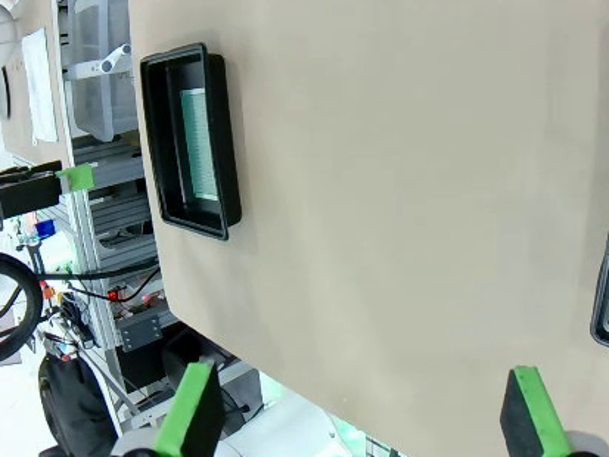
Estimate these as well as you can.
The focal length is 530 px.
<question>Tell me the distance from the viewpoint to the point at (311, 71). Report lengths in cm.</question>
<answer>Roughly 40.2 cm.</answer>
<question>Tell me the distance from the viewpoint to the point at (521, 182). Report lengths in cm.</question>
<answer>Roughly 29.5 cm.</answer>
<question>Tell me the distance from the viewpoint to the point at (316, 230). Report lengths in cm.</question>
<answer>Roughly 44.9 cm.</answer>
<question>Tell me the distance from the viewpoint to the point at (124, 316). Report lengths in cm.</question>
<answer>Roughly 175.3 cm.</answer>
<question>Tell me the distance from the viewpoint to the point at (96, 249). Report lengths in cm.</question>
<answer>Roughly 157.8 cm.</answer>
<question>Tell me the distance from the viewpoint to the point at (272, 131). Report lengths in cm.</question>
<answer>Roughly 45.9 cm.</answer>
